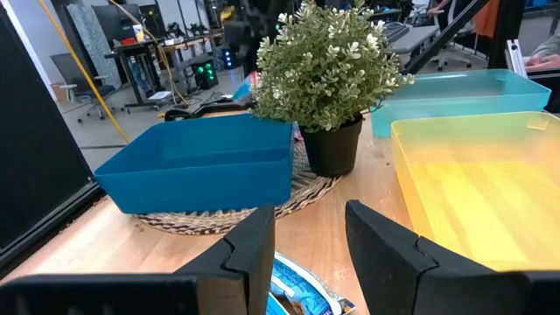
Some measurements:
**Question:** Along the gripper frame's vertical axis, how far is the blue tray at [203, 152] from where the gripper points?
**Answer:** Down by 0.108 metres

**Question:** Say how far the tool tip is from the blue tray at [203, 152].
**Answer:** Approximately 0.439 metres

